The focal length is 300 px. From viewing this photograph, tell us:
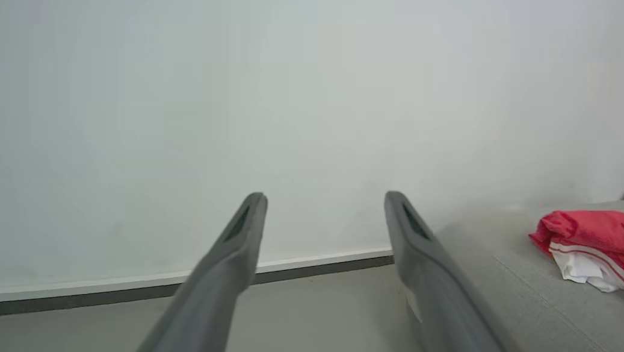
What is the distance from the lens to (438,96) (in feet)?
2.17

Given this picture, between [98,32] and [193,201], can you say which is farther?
[193,201]

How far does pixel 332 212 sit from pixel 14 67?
0.62m

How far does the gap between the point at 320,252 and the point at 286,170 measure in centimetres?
27.9

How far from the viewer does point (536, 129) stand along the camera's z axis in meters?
0.85

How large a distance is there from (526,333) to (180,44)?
66.1 centimetres

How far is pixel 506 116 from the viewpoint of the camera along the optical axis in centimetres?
77.3

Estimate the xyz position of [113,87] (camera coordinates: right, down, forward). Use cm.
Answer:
(-29.7, -13.2, 42.8)

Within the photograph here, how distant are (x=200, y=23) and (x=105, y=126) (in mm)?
217

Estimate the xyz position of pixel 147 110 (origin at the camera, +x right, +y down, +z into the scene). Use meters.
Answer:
(-0.262, -0.104, 0.461)

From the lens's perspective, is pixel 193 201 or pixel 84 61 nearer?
pixel 84 61

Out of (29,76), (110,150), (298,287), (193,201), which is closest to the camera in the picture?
(29,76)

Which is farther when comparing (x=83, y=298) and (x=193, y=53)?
(x=83, y=298)

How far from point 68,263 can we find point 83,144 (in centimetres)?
24.4

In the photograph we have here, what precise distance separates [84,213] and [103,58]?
0.885 feet

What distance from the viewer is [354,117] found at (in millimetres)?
609

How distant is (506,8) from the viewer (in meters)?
0.61

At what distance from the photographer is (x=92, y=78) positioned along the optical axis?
1.356 ft

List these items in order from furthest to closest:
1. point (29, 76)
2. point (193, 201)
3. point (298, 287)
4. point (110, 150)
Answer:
point (298, 287) > point (193, 201) > point (110, 150) > point (29, 76)

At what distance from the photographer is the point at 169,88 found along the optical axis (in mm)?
457

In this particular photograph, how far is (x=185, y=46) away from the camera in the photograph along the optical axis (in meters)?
0.44

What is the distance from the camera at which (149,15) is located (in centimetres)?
40.0

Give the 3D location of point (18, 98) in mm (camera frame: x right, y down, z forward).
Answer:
(-411, -107, 391)
